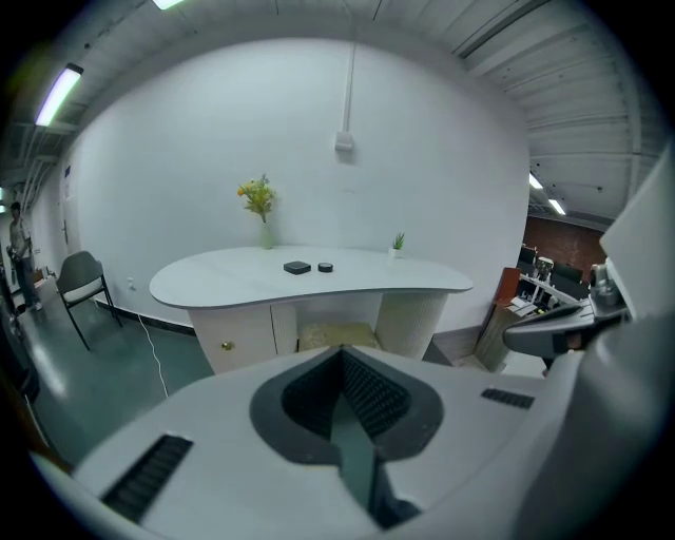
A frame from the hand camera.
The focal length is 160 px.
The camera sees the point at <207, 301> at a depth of 30.3 centimeters.
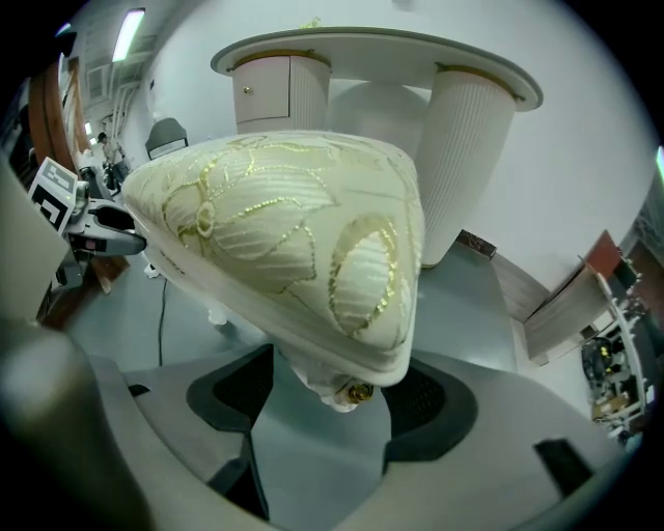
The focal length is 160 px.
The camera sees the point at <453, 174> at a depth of 35.5 centimeters.
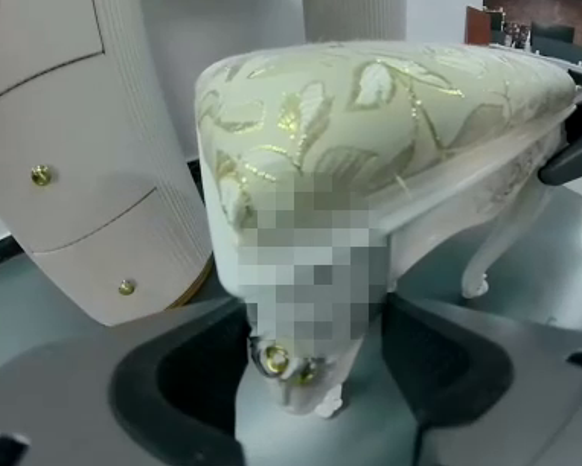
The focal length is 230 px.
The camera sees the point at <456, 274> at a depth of 41.1 centimeters.
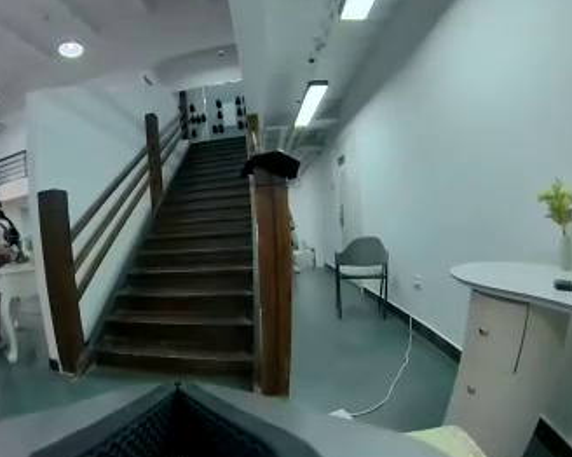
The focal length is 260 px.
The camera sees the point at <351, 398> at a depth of 134.7 centimeters.
